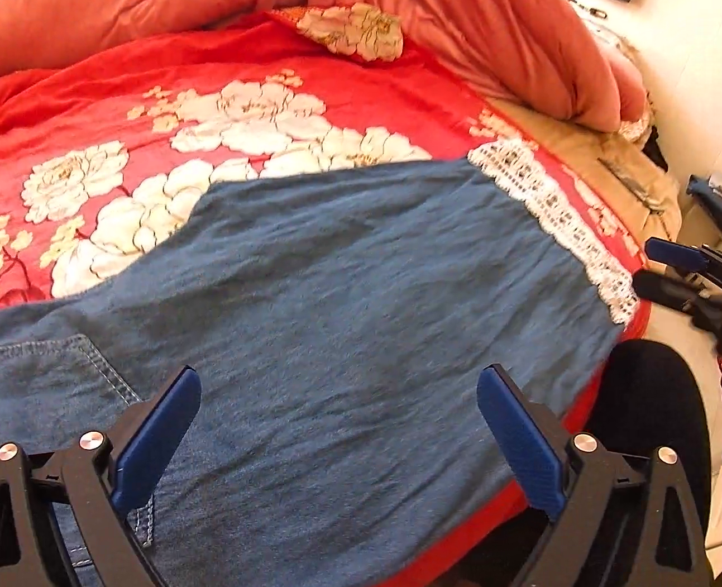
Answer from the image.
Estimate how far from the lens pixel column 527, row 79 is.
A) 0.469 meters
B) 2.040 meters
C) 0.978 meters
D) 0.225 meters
A)
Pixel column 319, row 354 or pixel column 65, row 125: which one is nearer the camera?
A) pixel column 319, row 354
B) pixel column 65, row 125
A)
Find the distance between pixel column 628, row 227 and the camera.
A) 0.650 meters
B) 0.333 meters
B)
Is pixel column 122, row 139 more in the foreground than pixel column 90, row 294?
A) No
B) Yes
A)
